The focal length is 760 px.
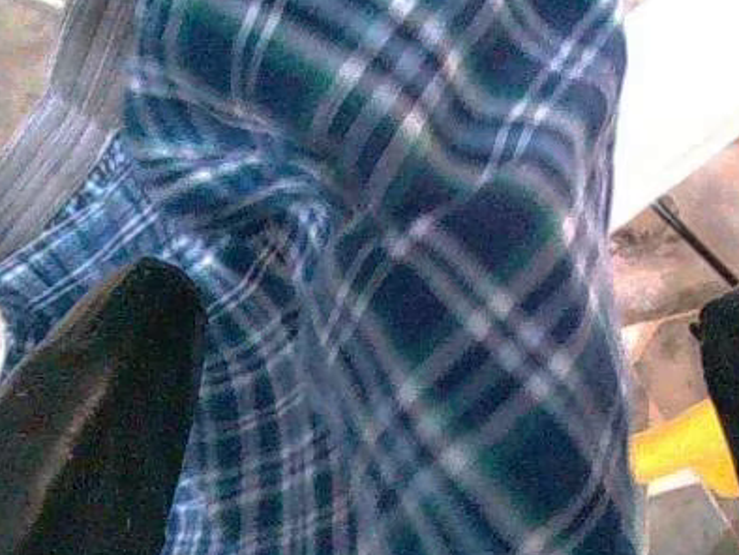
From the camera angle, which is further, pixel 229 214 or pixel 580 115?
pixel 229 214

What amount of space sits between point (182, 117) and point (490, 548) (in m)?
0.072

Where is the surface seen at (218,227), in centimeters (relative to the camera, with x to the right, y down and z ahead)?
(-2.5, -0.8, 12.5)

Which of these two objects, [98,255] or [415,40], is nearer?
[415,40]

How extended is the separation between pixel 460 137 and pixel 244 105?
0.029m

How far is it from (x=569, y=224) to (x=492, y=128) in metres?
0.015

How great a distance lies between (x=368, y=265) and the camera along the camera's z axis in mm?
93

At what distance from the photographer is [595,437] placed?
0.282 feet

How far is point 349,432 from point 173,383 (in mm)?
23

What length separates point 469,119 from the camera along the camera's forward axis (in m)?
0.089

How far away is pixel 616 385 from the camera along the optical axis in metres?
0.090

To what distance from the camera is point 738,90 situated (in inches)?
25.77

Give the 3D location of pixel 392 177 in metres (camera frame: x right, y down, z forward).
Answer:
(0.003, -0.012, 0.089)

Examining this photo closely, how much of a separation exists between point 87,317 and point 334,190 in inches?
1.32

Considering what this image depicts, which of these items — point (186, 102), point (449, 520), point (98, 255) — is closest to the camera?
point (449, 520)

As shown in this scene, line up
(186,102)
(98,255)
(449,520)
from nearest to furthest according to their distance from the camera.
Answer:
1. (449,520)
2. (186,102)
3. (98,255)

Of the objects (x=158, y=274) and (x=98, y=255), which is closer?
(x=158, y=274)

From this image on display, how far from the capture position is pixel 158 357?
0.083m

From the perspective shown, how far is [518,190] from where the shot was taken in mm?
86

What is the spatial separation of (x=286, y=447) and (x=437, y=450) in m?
0.048

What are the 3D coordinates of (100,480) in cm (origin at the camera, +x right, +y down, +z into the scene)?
(-2.4, 1.8, 6.7)

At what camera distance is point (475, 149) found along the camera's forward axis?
8.8 centimetres

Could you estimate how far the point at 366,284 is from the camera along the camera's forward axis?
0.304 feet
